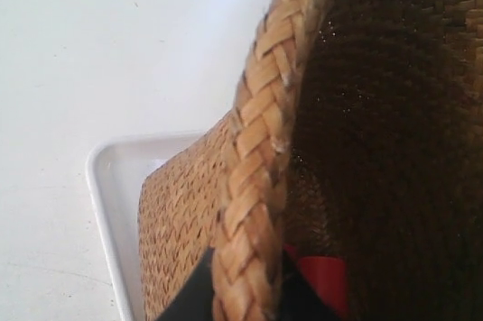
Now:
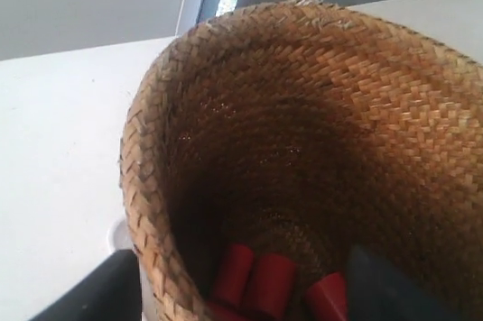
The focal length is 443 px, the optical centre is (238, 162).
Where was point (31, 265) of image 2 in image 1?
out of view
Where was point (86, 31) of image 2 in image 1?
out of view
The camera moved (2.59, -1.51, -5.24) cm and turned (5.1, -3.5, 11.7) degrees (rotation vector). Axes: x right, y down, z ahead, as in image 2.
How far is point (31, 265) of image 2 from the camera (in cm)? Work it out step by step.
Match in image 1: out of view, so can't triangulate
Estimated depth ≈ 38.6 cm
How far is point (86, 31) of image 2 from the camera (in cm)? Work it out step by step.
Match in image 1: out of view, so can't triangulate
Estimated depth ≈ 76.8 cm
